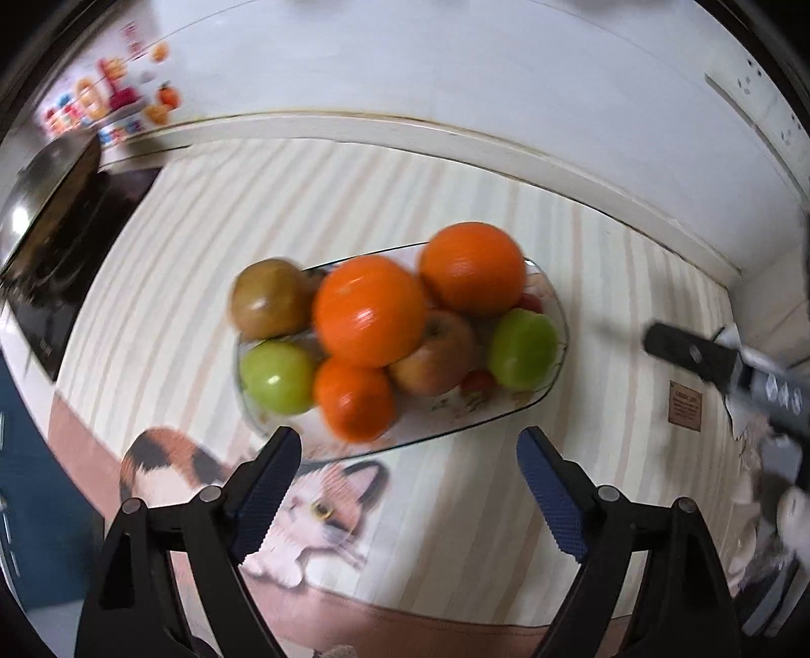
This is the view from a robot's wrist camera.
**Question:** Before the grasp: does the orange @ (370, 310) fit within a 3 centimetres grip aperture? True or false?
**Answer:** False

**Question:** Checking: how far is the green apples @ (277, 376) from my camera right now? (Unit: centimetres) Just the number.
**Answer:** 19.5

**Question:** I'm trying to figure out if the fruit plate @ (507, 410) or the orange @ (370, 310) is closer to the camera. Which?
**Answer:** orange

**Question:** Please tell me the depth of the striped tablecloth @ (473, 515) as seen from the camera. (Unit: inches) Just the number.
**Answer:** 8.6

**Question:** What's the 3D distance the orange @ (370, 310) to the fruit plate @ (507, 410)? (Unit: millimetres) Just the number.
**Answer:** 130

